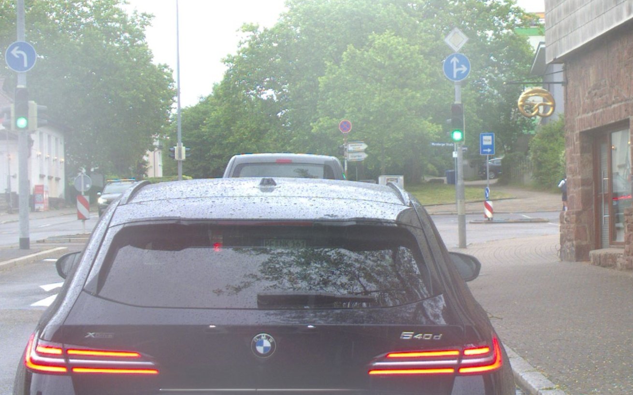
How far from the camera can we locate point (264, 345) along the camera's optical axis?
5.47 metres

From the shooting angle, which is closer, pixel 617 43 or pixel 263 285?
pixel 263 285

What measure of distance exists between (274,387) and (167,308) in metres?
0.45

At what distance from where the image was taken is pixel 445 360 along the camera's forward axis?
215 inches

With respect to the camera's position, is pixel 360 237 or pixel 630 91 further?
pixel 630 91

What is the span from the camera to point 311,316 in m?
5.46

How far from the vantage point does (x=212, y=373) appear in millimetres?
5445

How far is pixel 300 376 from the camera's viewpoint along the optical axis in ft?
17.8

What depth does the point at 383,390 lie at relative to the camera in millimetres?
5487

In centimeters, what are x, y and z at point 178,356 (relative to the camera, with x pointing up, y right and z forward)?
(-53, -46, 550)

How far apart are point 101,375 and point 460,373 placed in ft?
3.91

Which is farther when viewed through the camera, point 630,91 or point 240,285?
point 630,91

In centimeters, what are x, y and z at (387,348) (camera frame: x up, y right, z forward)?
(-50, 24, 551)

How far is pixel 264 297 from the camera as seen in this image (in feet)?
18.0

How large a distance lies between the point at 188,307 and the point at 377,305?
2.08 ft

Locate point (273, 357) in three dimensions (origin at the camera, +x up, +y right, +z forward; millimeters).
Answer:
(-521, -141, 5421)

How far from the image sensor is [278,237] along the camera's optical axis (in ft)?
18.3

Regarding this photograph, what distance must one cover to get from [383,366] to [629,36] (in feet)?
60.9

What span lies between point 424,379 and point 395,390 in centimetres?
10

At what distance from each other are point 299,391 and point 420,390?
0.41 m

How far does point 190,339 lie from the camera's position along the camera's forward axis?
5.48 m
